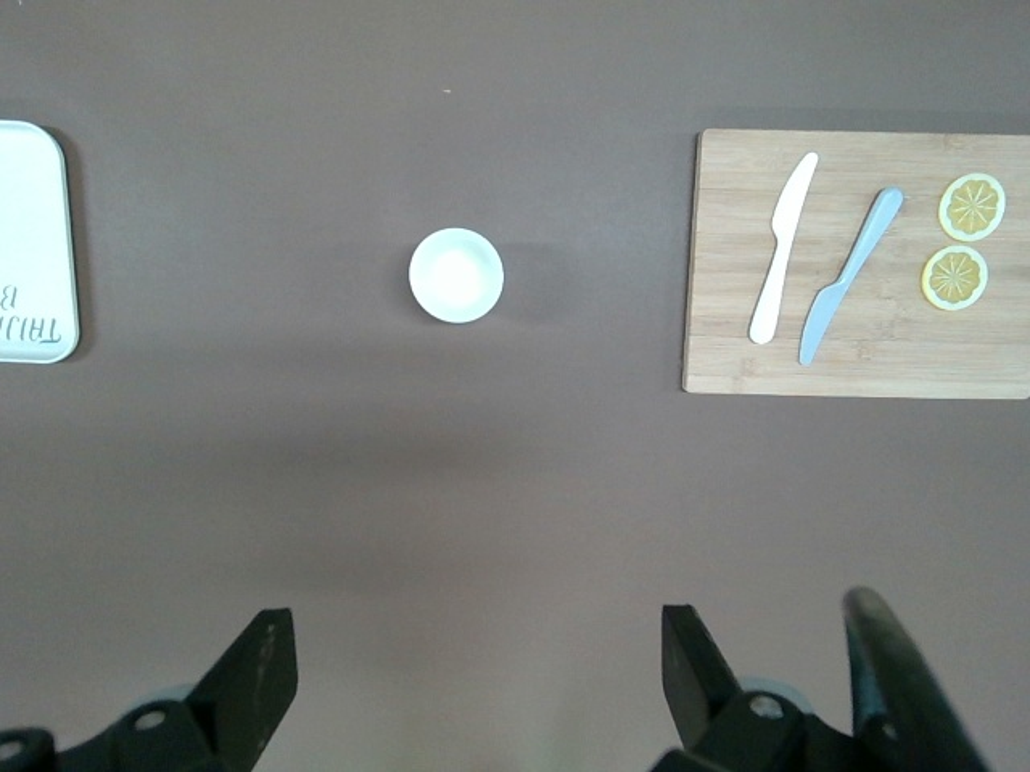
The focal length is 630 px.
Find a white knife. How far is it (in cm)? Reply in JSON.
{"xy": [792, 200], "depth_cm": 55.1}
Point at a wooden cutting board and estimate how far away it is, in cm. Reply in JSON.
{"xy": [892, 344], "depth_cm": 57.3}
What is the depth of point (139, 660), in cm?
66.0
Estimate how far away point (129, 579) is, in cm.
64.4
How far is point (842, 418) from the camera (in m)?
0.602
